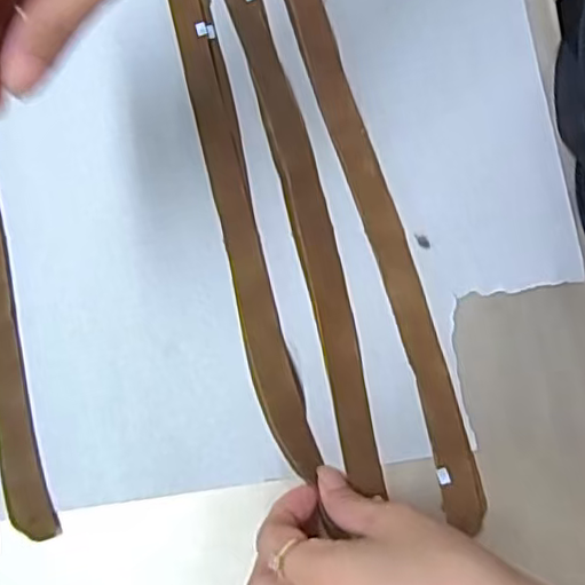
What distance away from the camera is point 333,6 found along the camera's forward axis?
0.400m

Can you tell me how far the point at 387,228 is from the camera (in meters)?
0.389

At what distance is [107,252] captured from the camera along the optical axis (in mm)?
384

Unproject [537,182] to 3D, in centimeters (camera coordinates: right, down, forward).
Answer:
(13.6, -6.2, 39.6)

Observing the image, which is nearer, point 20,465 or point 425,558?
point 425,558

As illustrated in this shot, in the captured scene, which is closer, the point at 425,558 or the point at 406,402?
the point at 425,558

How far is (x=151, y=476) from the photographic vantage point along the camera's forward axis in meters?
0.379

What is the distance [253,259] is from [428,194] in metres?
0.105

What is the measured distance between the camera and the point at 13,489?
37.6 centimetres

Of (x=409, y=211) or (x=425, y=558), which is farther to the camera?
(x=409, y=211)

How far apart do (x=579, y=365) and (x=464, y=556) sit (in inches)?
5.32

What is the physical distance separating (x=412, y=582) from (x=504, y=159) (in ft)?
0.743

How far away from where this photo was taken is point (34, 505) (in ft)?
1.232

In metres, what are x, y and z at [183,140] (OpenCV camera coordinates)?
(-0.062, -0.087, 0.393)

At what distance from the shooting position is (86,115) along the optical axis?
0.387 m

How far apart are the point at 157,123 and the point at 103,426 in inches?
6.69

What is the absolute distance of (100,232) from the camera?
0.384 metres

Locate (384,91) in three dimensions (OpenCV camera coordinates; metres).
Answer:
(0.052, -0.116, 0.398)

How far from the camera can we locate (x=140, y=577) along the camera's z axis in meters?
0.378

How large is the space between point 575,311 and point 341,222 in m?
0.133

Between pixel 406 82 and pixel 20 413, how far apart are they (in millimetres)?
282
